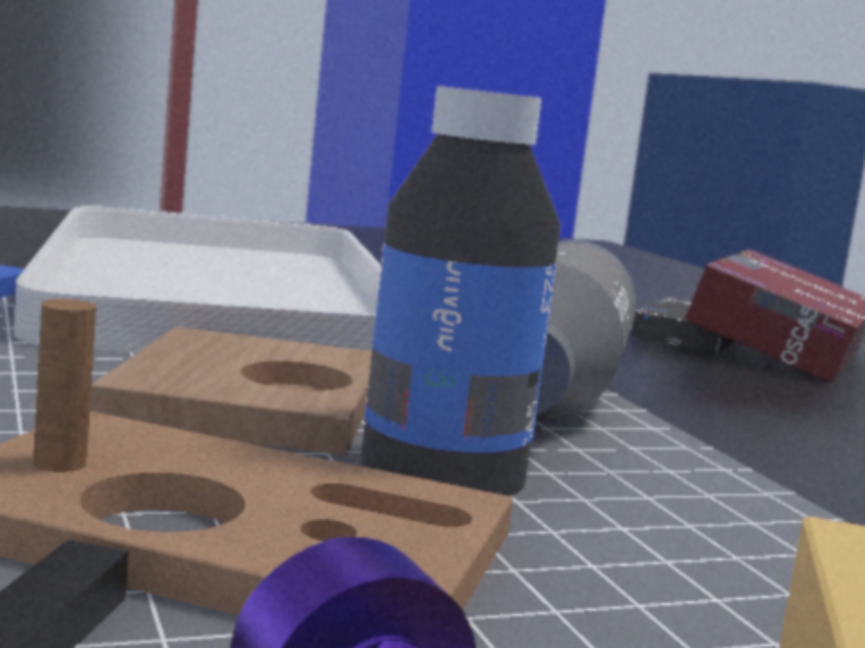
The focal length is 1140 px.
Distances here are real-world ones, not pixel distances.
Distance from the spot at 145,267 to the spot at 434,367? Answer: 33.7 centimetres
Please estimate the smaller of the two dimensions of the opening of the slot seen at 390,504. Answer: 1.5 centimetres
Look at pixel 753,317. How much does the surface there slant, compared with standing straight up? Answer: 0°
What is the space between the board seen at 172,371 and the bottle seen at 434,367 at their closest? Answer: 0.5 centimetres
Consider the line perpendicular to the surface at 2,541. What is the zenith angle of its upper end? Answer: 90°
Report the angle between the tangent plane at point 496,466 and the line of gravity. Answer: 0°
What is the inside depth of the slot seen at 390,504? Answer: 0.6 centimetres
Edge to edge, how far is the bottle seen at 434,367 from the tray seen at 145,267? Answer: 9.9 centimetres
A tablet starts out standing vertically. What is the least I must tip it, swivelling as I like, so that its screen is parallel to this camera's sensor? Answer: 12°
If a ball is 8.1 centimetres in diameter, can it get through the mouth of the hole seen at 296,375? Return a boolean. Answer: false
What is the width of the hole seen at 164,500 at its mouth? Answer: 3.9 centimetres
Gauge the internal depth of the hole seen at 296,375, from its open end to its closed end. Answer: 0.9 centimetres
